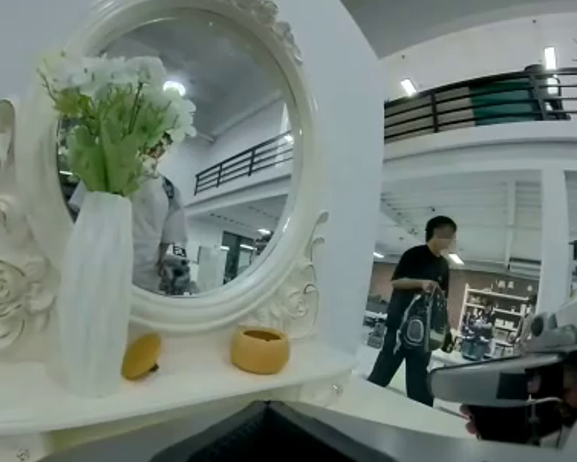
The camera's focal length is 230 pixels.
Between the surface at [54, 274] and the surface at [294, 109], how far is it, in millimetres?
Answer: About 552 millimetres
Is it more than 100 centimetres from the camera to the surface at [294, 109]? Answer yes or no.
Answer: No
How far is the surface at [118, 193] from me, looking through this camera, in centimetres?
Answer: About 20 centimetres
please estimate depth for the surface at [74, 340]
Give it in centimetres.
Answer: About 14 centimetres
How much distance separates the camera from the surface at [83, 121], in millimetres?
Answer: About 165 millimetres
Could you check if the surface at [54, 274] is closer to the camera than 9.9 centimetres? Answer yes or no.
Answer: No
